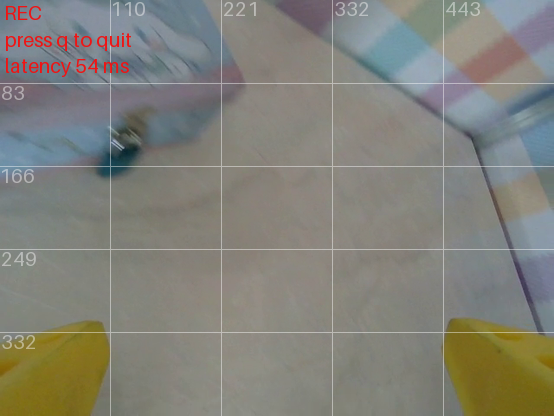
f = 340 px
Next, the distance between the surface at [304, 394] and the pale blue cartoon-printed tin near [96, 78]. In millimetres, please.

Roughly 264mm

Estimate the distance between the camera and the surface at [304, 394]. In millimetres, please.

Roughly 270mm

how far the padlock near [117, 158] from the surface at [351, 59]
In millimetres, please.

Roughly 448mm

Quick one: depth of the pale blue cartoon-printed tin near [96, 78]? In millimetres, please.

Roughly 177mm

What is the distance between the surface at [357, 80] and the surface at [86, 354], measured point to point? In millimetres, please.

Roughly 538mm

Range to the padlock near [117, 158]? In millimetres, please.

Roughly 220mm

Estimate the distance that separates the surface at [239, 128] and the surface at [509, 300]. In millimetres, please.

Roughly 556mm

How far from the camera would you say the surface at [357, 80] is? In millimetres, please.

Roughly 531mm

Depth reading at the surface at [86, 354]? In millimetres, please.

Roughly 83mm

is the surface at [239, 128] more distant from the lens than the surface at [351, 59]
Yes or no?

No

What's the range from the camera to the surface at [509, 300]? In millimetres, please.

Roughly 579mm

